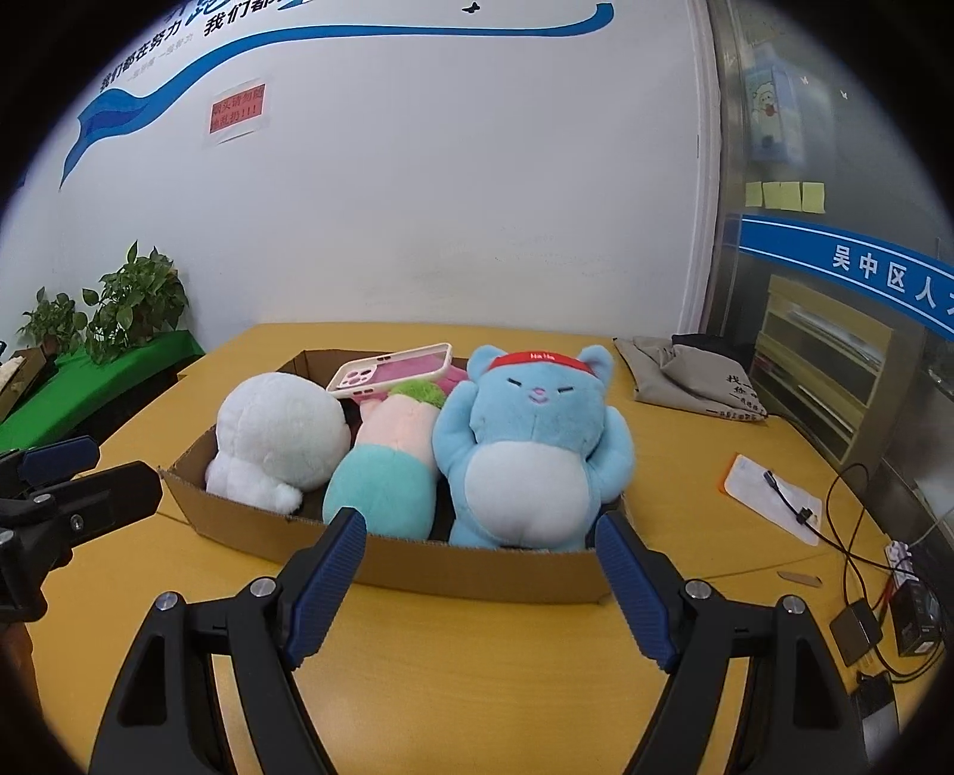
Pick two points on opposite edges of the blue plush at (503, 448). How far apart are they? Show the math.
True size ~ 17.5 cm
Endpoints: (433, 448), (632, 448)
Apparent size = 632 - 433 = 199 px
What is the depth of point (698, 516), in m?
0.381
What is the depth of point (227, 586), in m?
0.262
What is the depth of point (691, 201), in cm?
77.5
